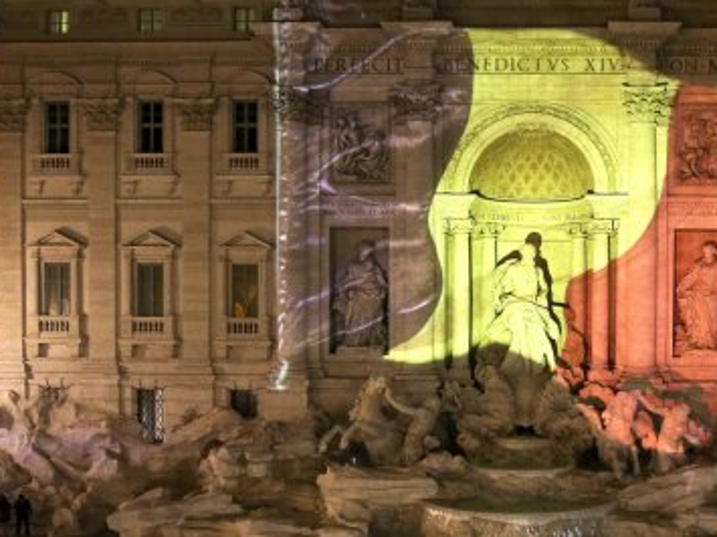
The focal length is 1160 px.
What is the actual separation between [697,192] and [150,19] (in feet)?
46.4

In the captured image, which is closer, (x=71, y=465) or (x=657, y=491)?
(x=657, y=491)

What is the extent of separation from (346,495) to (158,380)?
32.8 feet

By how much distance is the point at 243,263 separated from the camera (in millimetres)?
29660

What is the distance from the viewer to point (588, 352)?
90.7 feet

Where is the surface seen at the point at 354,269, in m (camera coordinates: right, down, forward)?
(-0.04, 0.04, 28.69)

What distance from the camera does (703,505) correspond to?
19.7m

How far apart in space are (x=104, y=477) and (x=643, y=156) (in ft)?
46.4

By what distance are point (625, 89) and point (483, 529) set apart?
12306mm

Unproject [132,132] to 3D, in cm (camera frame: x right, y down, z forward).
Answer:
(-546, -332, 3034)

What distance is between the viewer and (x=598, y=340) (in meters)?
27.5

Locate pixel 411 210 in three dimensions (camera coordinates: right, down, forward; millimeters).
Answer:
(1310, -1373, 28289)

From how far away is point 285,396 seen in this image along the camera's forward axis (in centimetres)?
2846

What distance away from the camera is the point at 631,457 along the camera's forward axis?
21.8 meters

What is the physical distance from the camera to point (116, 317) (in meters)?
30.1

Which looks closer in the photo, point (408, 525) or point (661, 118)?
point (408, 525)

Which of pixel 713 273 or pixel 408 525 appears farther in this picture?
pixel 713 273

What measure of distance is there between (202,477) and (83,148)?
34.2 feet

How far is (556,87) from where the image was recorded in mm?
27724

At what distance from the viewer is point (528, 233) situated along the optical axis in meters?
28.7

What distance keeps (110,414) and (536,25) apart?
13.9m
